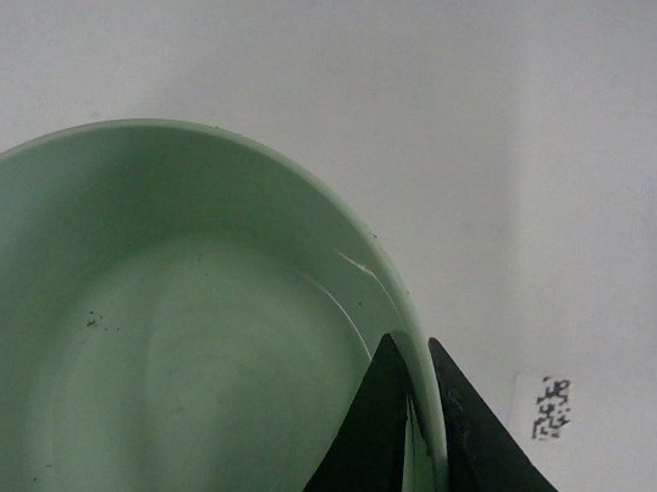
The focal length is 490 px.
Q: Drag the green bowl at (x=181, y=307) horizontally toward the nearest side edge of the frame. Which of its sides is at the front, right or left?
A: left
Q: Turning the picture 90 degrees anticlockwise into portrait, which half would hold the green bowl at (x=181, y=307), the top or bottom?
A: bottom
